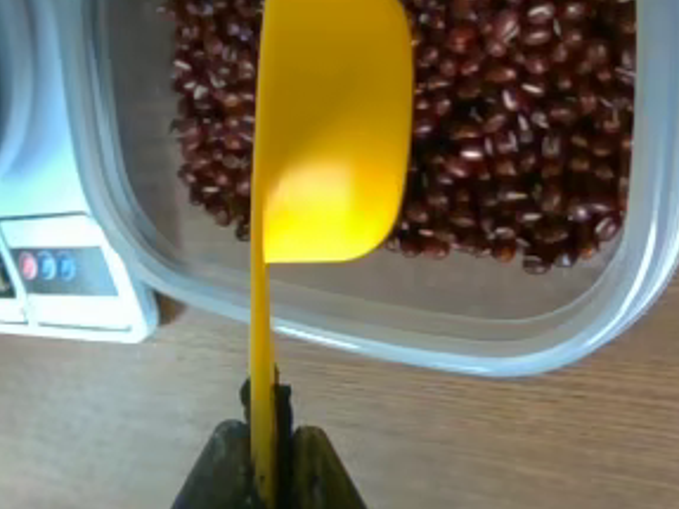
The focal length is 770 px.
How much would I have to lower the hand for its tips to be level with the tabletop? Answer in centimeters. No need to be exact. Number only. 15
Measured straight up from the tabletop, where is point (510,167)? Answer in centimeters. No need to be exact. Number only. 4
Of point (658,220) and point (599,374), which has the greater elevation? point (658,220)
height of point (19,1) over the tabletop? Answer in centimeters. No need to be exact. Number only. 3
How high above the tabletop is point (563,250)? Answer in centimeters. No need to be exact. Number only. 4
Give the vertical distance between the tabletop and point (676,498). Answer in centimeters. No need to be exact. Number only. 0
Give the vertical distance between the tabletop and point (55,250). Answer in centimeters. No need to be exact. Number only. 2
